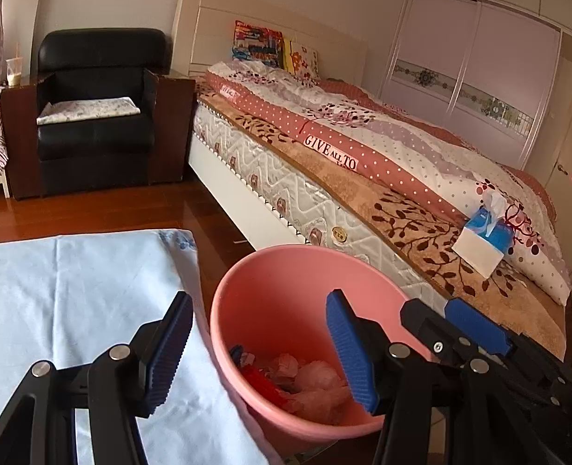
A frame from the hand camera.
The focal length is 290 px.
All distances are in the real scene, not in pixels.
Q1. What's the length of the vector from the spot at (142, 228) to the spot at (460, 285)?
A1. Somewhere around 1.099m.

Q2. Give the depth of the spot at (151, 52) relative to the camera.
A2. Maybe 1.336m.

Q3. The spot at (142, 228) vs the spot at (460, 285): is the first one nearer the camera? Reply YES or NO.
A3. NO.

Q4. Give an estimate of the distance between the spot at (82, 52) and the spot at (43, 152).
A4. About 0.711m apart.

Q5. How far back from the lens is the spot at (82, 52)?
A5. Depth: 1.062m.

